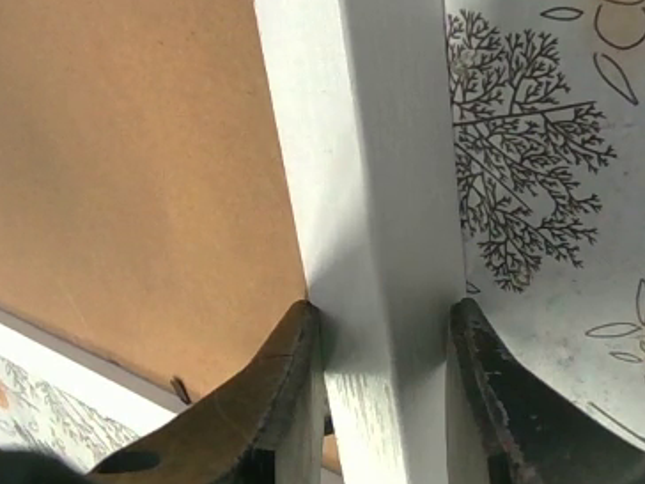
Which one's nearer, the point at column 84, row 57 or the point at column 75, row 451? point at column 84, row 57
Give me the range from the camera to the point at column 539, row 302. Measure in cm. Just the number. 13.9
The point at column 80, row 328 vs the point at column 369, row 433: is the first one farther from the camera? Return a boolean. true
